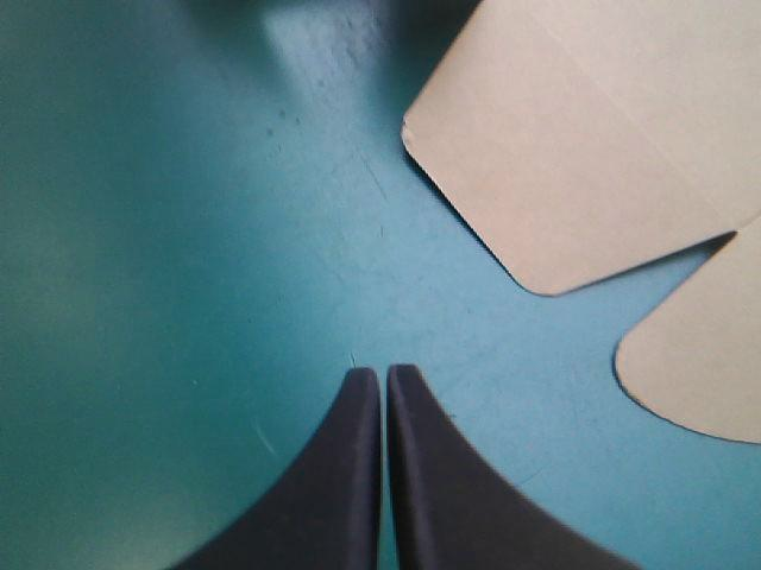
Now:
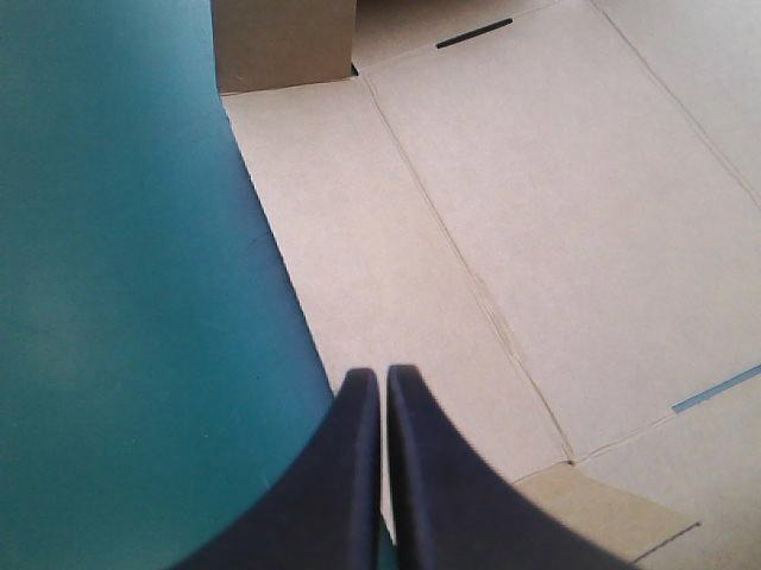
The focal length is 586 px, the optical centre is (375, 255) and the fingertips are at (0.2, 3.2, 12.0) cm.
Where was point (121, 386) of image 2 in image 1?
[117, 327]
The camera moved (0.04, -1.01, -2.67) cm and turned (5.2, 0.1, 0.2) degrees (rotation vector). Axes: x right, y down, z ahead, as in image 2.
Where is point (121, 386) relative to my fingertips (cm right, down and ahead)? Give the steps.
Match in image 1: (117, 327)
Lens distortion: small
With the camera's turn undone = (117, 327) rotated by (-5.2, -0.1, -0.2) degrees = (112, 383)
Disparity in x = 112 - 121 = -9 px, too small to triangulate
Depth by eye ≈ 31.5 cm
Right of the camera ≈ -13.5 cm
Down from the camera ≈ 7.0 cm
Offset = (right, down, depth) - fingertips = (-13.5, 7.0, 31.5) - (0.2, 3.2, 12.0) = (-13.7, 3.8, 19.5) cm
Between the fingers? no
